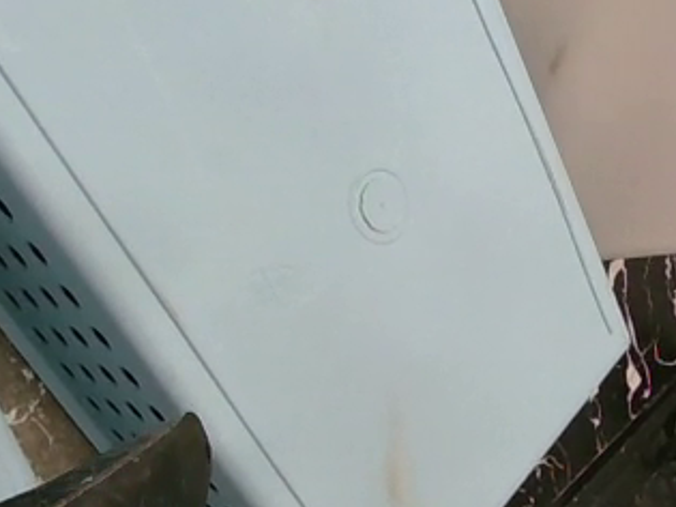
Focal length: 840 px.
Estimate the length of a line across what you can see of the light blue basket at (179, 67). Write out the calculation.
Actual size ≈ 20.6 cm
Opposite edges: (9, 333), (514, 49)
Size in the image = √((514 − 9)² + (333 − 49)²) = 579 px
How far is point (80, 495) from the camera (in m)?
0.103
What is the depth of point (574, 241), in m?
0.359
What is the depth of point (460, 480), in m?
0.316
